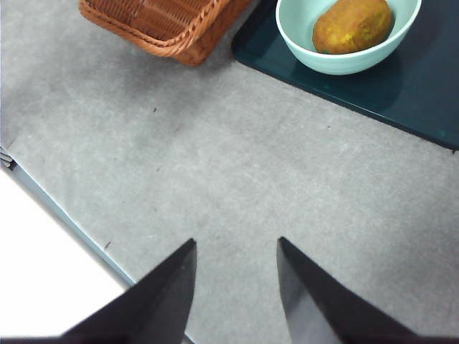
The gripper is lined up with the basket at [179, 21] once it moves 6.9 centimeters left and 9.9 centimeters up.
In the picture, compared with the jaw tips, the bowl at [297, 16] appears higher.
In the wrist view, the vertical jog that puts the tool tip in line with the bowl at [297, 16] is 9.8 centimeters up.
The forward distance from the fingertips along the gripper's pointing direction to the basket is 34.1 centimeters.
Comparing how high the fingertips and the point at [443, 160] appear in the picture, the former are lower.
